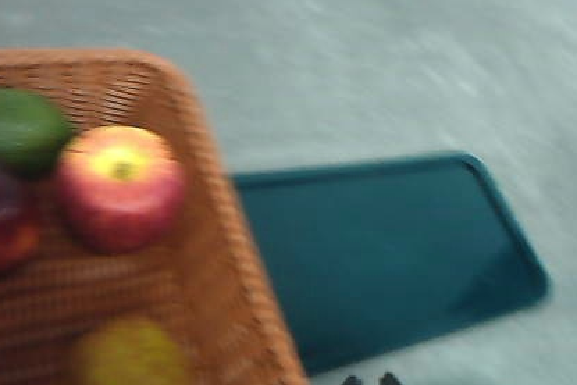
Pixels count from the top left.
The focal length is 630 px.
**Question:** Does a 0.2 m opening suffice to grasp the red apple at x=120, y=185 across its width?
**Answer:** Yes.

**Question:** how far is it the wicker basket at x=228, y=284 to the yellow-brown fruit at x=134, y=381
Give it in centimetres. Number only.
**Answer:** 8.0

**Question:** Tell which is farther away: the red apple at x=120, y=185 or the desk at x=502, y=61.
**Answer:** desk

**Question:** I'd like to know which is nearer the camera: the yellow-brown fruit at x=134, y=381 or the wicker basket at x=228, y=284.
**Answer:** yellow-brown fruit

